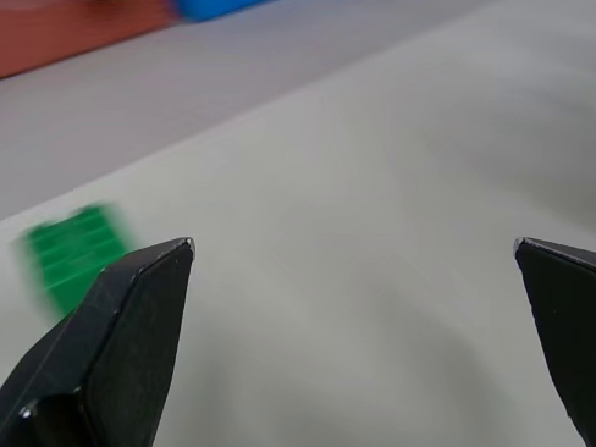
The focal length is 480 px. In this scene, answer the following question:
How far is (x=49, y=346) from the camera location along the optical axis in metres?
0.066

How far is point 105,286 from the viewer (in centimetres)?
7.4

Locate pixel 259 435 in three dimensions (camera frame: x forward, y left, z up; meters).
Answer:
(0.127, 0.010, -0.056)

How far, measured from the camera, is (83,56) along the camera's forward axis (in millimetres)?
406

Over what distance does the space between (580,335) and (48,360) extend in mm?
81

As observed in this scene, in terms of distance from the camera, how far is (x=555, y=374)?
8.7 centimetres

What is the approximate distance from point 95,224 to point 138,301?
11.7cm

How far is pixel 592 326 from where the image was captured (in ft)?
0.246

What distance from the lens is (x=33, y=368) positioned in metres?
0.063

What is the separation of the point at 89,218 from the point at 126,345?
0.126 meters

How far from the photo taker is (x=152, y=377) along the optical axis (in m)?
0.077

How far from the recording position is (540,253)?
3.64 inches

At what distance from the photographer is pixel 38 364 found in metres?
0.063

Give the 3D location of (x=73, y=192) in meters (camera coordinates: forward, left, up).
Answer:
(0.252, 0.115, 0.016)

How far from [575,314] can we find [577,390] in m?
0.013

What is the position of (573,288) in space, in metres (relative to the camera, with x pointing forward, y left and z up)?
(0.081, -0.048, -0.011)

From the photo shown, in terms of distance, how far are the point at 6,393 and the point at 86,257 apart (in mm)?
114
